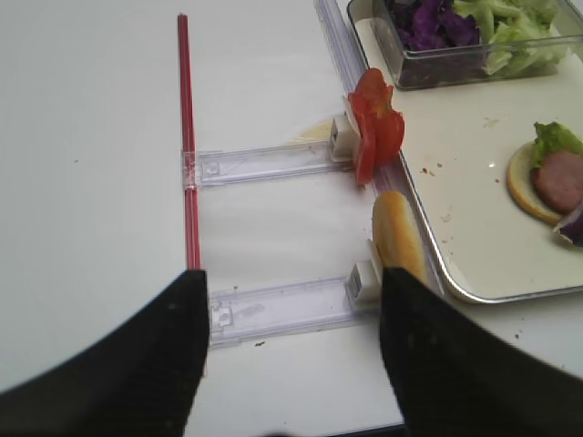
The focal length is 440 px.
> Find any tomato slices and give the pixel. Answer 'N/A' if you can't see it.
(x=375, y=136)
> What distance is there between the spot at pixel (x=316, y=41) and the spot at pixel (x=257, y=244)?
9.2in.
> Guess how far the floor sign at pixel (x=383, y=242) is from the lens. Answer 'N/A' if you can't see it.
N/A
